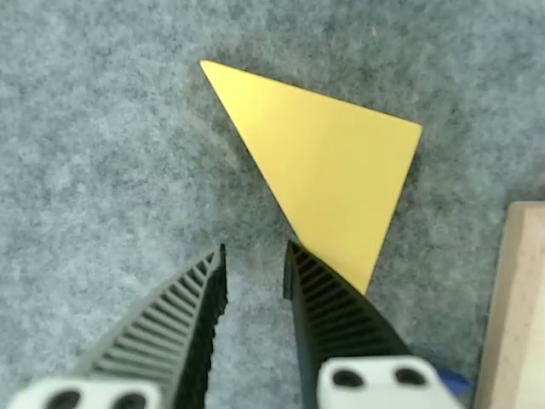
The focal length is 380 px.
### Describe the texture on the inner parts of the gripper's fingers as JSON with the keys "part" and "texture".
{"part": "gripper fingers", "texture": "ridged"}

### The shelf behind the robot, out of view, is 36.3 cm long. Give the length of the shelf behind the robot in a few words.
36.3 cm

### Depth reading at the yellow triangle @ 328,170? Reply in plain English.
It's 12.0 cm away.

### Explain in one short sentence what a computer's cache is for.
A cache keeps frequently used data close at hand so it can be accessed faster.

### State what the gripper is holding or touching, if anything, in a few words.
Possibly touching the yellow triangle

### Which is nearest the camera out of pixel 178,18 and pixel 20,380? Reply in plain English.
Pixel 178,18 is in front.

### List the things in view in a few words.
Yellow triangle, gripper fingers, grey surface, light wooden-looking object, small blue object

